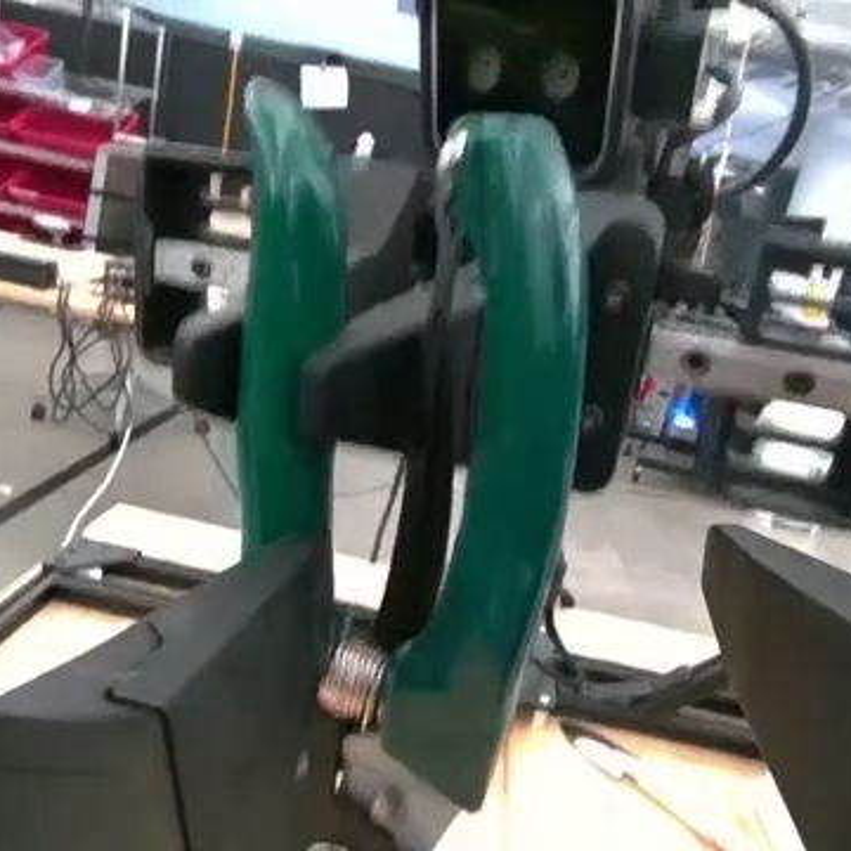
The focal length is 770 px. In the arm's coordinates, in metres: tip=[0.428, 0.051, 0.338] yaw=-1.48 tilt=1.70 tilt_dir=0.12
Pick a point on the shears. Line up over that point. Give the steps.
Shears: pixel (495, 403)
Going straight down, the gripper lands at: (481, 738)
Error right in the image ≈ -0.011 m
Error up in the image ≈ -0.009 m (as if seen from straight overhead; perspective puts the point's pixel above the landing spot)
Image right, in the arm's axes = (cos(yaw), sin(yaw)) = (cos(-1.48), sin(-1.48)) = (0.091, -0.996)
Image up, in the arm's axes = (-sin(yaw), cos(yaw)) = (0.996, 0.091)
Move = error right × image right + error up × image up = -0.011 × (0.091, -0.996) + (-0.009) × (0.996, 0.091) = (-0.010, 0.010) m
New position = tip + move = (0.428, 0.051) + (-0.010, 0.010) = (0.418, 0.061) m
Distance to move = √((-0.010)² + 0.010²) = 0.014 m
Already lined up (within 0.02 m)? 0.014 < 0.02, so yes
